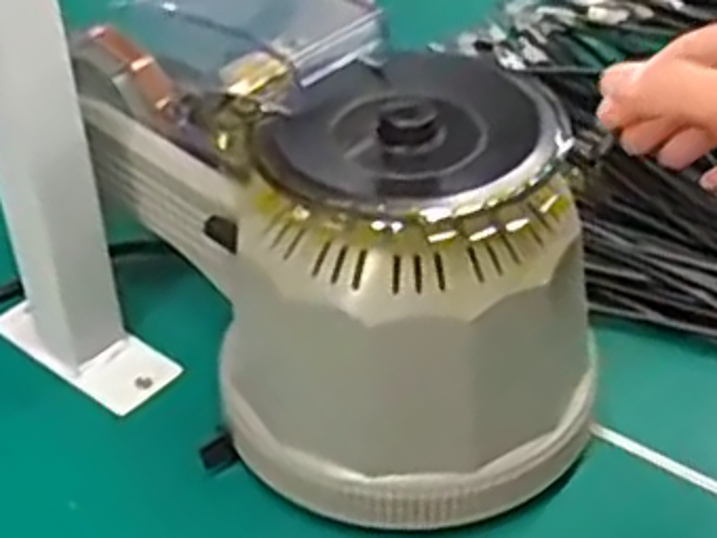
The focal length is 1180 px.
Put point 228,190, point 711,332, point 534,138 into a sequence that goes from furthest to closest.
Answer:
point 711,332 > point 228,190 > point 534,138

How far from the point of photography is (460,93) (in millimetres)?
463

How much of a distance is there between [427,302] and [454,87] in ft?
0.315

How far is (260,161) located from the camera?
0.426 metres

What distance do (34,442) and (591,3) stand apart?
1.635 ft

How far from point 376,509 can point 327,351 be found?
65 mm

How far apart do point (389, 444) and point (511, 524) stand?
69 mm

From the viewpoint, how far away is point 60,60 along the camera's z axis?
1.532ft

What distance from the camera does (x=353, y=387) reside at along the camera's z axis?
1.496 ft

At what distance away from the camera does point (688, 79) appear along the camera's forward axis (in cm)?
39.3

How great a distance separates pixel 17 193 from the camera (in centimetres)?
49.4

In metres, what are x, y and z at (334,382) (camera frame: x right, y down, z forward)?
(-0.009, 0.044, 0.459)

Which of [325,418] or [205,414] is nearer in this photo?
[325,418]

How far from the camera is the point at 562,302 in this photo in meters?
0.453

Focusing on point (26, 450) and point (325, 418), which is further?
point (26, 450)

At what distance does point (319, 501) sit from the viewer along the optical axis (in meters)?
0.470

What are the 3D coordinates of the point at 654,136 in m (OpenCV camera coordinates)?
(0.112, -0.050, 0.446)

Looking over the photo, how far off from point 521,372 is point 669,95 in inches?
4.68

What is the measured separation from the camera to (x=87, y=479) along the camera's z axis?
50.7 centimetres

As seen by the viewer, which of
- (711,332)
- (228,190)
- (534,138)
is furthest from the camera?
(711,332)

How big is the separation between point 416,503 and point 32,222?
0.658 feet

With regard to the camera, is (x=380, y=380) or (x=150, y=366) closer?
(x=380, y=380)

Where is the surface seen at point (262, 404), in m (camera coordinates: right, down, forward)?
(-0.039, 0.055, 0.479)
